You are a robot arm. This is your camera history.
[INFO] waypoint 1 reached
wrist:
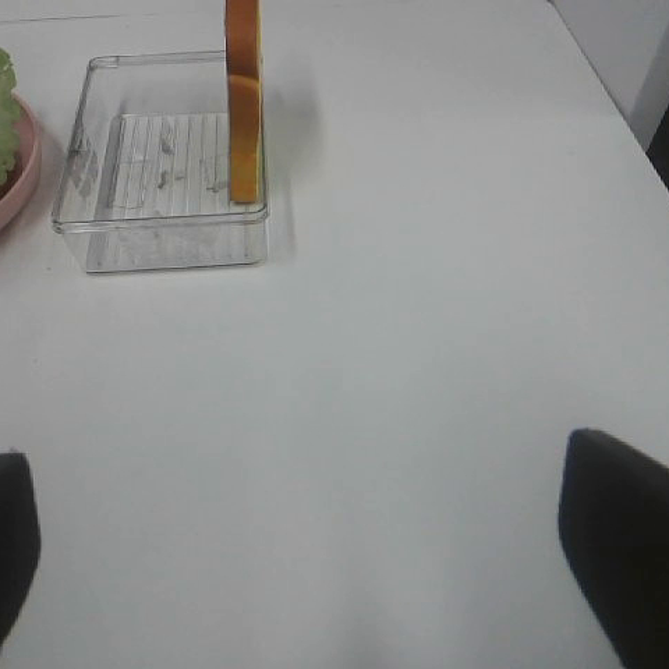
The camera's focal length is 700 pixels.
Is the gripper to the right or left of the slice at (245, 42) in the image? right
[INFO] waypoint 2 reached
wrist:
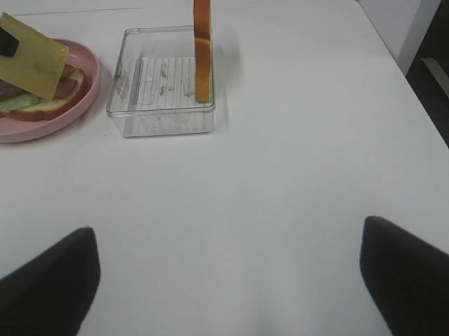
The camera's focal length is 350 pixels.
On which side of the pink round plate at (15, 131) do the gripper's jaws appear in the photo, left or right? right
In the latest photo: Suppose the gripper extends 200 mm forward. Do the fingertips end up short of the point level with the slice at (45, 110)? yes
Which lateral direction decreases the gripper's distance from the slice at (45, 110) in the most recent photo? left
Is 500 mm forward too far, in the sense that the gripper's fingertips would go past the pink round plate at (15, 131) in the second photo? yes
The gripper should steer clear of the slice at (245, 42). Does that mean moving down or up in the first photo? down
